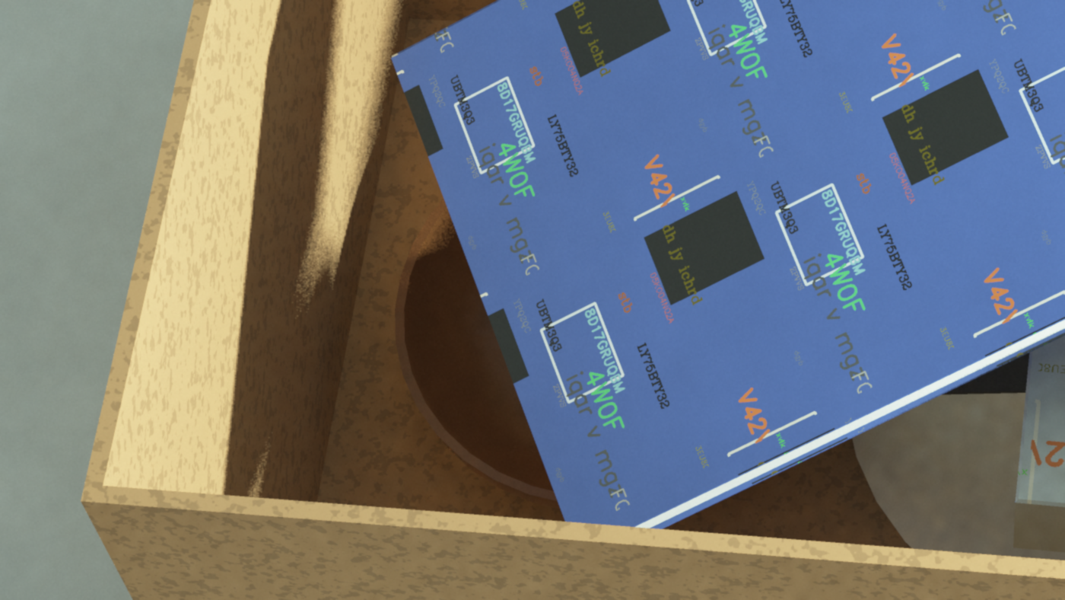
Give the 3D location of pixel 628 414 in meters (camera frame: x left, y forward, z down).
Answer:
(-0.027, 0.998, 0.032)

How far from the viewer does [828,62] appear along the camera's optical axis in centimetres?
100.2

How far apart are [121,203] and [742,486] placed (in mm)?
337

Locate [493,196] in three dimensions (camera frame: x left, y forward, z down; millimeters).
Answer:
(11, 1030, -30)

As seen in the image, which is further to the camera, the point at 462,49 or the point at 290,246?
the point at 290,246

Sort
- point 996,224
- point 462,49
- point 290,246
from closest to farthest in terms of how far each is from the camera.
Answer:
point 996,224
point 462,49
point 290,246

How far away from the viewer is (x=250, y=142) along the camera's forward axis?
1065 millimetres

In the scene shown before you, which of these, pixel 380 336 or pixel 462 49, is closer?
pixel 462 49

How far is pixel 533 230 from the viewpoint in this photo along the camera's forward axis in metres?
1.023

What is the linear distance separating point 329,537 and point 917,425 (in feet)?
0.909

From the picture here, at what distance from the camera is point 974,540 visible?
1.124 metres

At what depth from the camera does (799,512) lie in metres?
1.153

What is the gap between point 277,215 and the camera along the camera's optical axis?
3.615ft

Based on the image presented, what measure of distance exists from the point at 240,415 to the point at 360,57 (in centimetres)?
16.9

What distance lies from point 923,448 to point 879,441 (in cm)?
1.4

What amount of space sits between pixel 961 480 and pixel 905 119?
7.34 inches

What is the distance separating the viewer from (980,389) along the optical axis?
1.071m

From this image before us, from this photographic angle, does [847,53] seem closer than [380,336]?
Yes

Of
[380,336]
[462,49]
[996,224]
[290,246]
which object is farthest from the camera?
[380,336]

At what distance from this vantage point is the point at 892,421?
1.153 metres

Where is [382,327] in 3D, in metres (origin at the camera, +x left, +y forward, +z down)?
(0.050, 1.206, 0.009)

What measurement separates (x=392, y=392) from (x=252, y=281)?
0.416 feet

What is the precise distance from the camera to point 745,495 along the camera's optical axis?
3.802 ft
